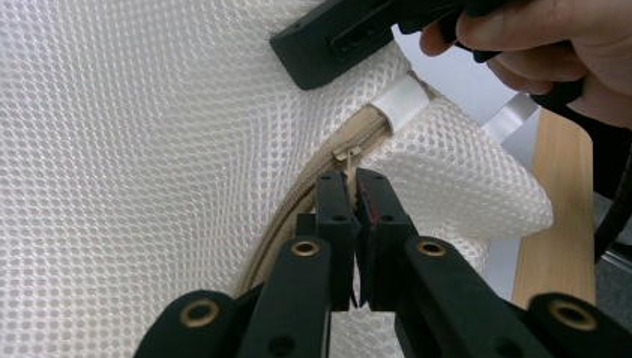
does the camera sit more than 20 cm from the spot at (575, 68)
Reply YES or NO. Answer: NO
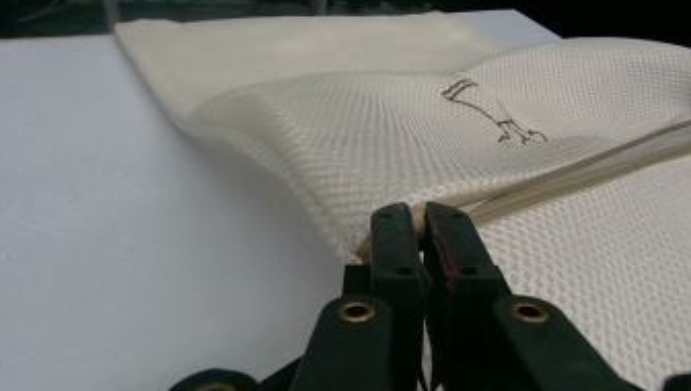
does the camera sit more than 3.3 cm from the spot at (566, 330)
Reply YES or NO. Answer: YES
